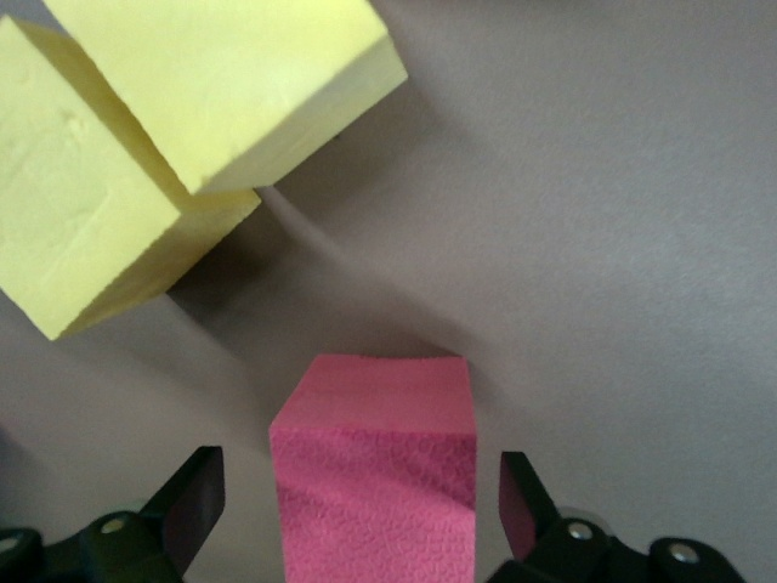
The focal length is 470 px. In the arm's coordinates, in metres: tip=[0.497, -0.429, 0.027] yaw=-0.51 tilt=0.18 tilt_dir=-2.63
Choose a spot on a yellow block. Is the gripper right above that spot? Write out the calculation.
Yellow block: pixel (101, 225)
Where the gripper would land: (362, 474)
Offset right in the image ≈ -0.064 m
Offset up in the image ≈ 0.090 m
Image right, in the arm's axes = (cos(yaw), sin(yaw)) = (cos(-0.51), sin(-0.51)) = (0.873, -0.488)
Image up, in the arm's axes = (-sin(yaw), cos(yaw)) = (0.488, 0.873)
Move = offset right × image right + offset up × image up = -0.064 × (0.873, -0.488) + 0.090 × (0.488, 0.873) = (-0.012, 0.110) m
New position = tip + move = (0.497, -0.429) + (-0.012, 0.110) = (0.485, -0.319) m
Distance to move = √((-0.012)² + 0.110²) = 0.111 m
Lined up (within 0.02 m)? 0.111 ≥ 0.02, so no
